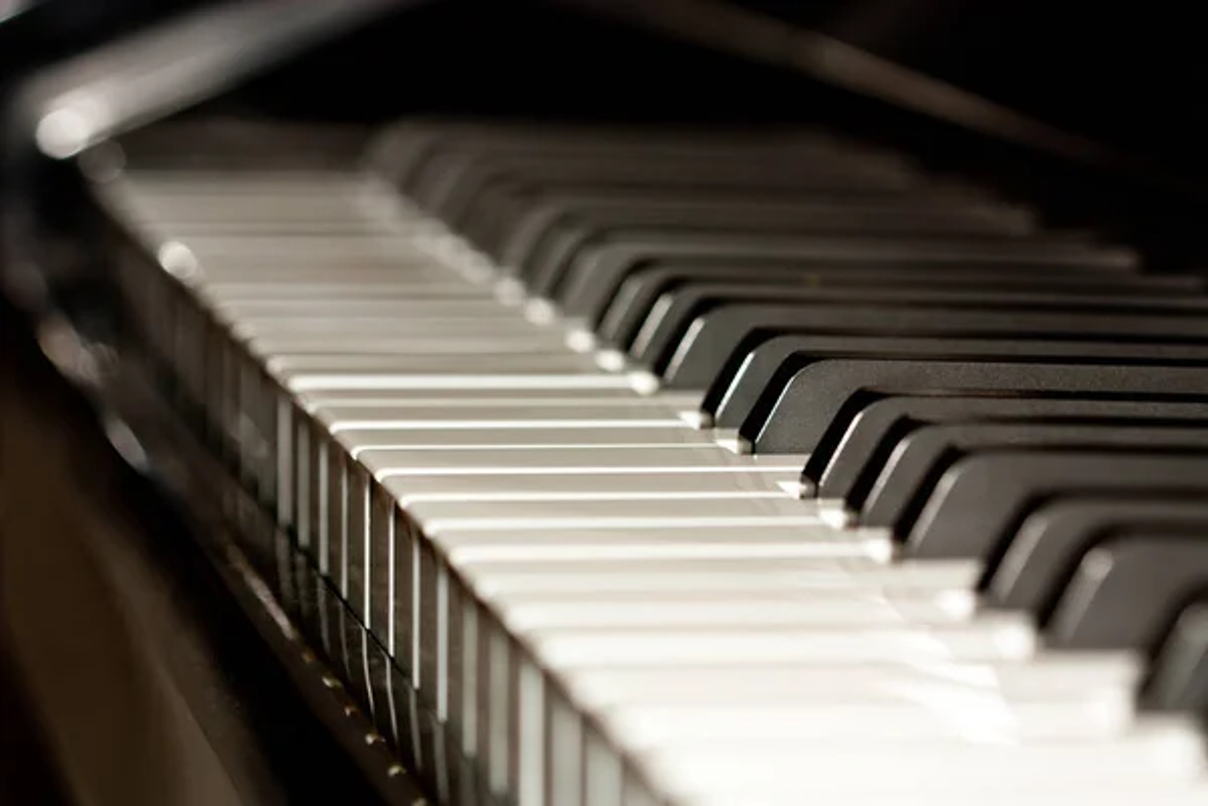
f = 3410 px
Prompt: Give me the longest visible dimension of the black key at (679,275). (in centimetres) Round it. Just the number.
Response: 9

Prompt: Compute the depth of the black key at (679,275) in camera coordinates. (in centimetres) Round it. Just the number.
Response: 50

